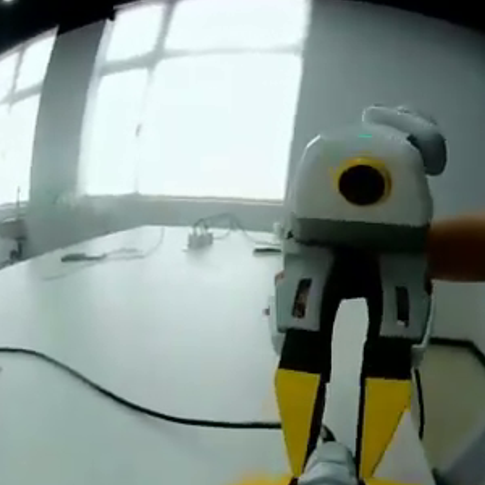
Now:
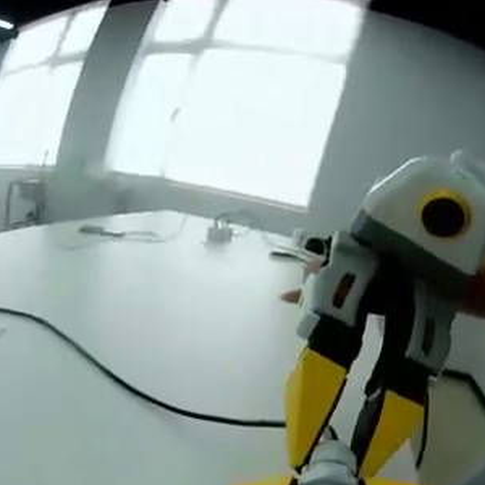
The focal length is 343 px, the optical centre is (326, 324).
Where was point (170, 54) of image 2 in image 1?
[125, 71]
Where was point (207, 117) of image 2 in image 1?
[171, 127]
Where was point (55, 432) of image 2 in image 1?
[61, 457]
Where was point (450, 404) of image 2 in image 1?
[449, 373]
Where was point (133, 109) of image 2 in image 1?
[97, 132]
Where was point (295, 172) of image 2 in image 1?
[265, 167]
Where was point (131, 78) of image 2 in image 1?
[90, 102]
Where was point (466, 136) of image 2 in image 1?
[431, 106]
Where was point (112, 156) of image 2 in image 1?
[83, 181]
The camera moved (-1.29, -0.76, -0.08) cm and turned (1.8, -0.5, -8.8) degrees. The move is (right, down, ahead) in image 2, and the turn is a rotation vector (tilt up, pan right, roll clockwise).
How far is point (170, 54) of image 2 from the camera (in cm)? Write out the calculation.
Match in image 1: (125, 71)
Lens distortion: too large to triangulate
Depth ≈ 190.2 cm
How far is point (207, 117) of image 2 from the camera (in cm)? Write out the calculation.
Match in image 1: (171, 127)
Lens distortion: too large to triangulate
Depth ≈ 208.8 cm
